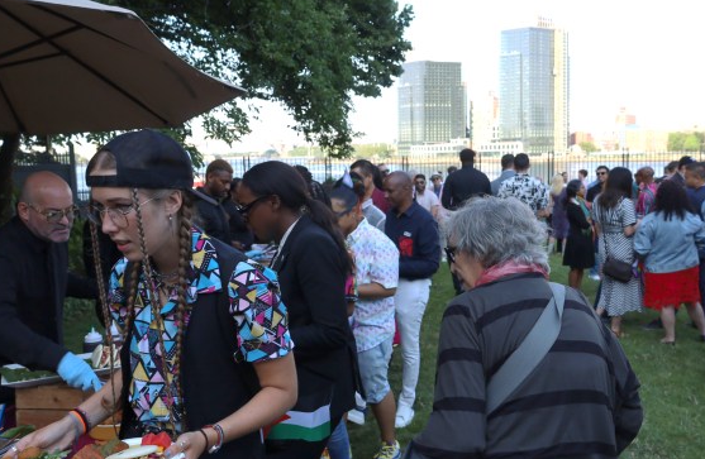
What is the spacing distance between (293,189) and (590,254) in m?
7.63

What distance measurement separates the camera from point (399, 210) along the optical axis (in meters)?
6.04

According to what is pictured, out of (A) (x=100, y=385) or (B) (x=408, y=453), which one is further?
(A) (x=100, y=385)

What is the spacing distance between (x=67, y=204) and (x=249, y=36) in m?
8.83

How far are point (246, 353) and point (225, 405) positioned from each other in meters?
0.17

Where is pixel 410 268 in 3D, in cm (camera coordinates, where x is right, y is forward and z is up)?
(47, 570, -32)

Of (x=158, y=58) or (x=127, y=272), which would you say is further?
(x=158, y=58)

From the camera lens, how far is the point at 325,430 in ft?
10.2

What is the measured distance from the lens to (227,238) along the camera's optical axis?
5.55 meters

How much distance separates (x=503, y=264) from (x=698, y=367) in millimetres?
6366

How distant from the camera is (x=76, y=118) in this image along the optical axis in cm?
404

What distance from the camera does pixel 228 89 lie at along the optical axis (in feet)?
11.4

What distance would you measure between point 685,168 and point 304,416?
335 inches

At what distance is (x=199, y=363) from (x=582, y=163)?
5466 centimetres

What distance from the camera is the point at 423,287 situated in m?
5.88

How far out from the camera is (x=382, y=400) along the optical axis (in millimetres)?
4848

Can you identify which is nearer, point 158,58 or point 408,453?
point 408,453

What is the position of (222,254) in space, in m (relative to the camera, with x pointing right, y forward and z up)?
(-0.38, 2.04, -0.07)

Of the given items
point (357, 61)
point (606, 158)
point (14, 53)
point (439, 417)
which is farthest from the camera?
point (606, 158)

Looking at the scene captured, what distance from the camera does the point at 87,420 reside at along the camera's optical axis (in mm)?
2236

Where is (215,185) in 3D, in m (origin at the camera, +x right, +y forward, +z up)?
(-1.36, 7.00, 0.44)

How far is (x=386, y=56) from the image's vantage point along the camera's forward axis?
2244cm

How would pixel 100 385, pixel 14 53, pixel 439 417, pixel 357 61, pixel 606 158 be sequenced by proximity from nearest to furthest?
pixel 439 417 < pixel 100 385 < pixel 14 53 < pixel 357 61 < pixel 606 158
